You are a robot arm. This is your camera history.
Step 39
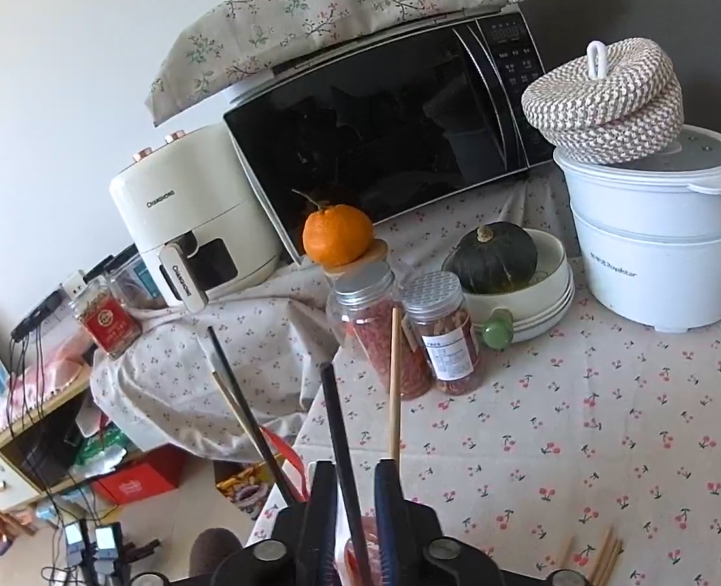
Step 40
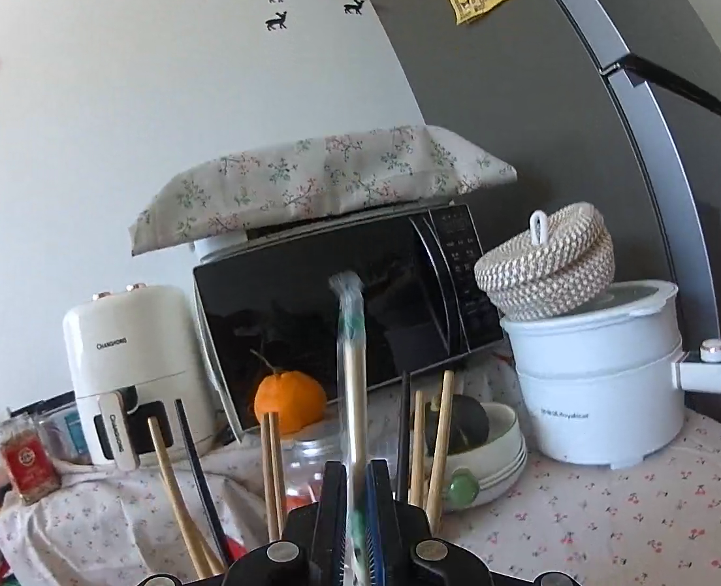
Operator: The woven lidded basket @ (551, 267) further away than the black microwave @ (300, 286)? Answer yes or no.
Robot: No.
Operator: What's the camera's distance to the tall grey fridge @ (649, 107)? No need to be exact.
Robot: The tall grey fridge @ (649, 107) lies at roughly 43 cm from the camera.
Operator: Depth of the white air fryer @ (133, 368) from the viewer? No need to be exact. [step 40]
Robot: The distance from the camera to the white air fryer @ (133, 368) is 53 cm.
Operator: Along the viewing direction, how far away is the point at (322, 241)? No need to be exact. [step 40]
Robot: Seen from the camera, the point at (322, 241) lies at a depth of 58 cm.
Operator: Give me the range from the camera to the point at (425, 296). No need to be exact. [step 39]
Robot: The distance from the camera to the point at (425, 296) is 37 cm.
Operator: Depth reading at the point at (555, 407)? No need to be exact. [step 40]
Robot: From the lens, the point at (555, 407) is about 39 cm away.
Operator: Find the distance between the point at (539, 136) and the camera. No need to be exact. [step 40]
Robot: The scene depth at the point at (539, 136) is 66 cm.
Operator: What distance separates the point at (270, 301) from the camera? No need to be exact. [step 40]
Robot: From the lens, the point at (270, 301) is about 55 cm away.
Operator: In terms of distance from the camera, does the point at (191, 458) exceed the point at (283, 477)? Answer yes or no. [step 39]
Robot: Yes.
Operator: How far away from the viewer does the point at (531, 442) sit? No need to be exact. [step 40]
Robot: The image puts the point at (531, 442) at a depth of 47 cm.
